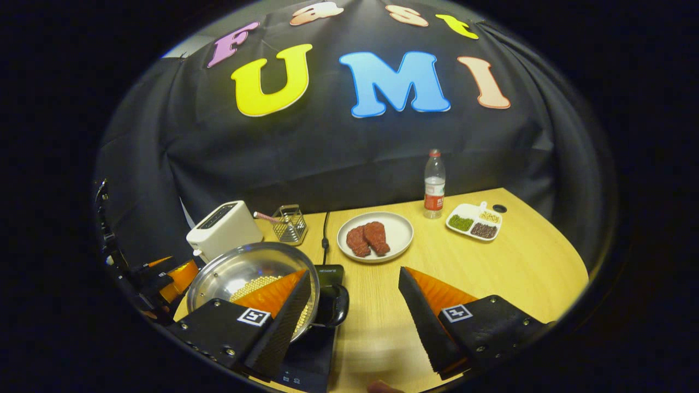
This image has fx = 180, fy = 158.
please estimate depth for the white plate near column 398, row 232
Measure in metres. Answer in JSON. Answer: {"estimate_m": 0.466}
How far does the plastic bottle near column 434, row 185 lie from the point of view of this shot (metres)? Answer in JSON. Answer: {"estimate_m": 0.451}
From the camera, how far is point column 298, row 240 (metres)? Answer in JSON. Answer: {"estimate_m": 0.476}
